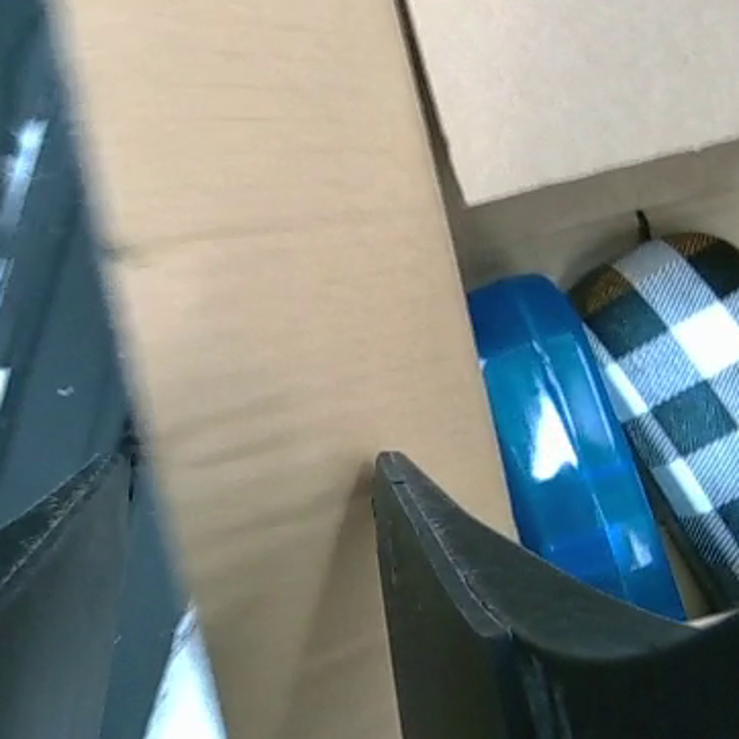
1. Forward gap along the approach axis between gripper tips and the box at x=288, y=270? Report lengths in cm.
Around 2.3 centimeters to go.
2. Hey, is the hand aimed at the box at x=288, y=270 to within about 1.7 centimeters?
Nope.
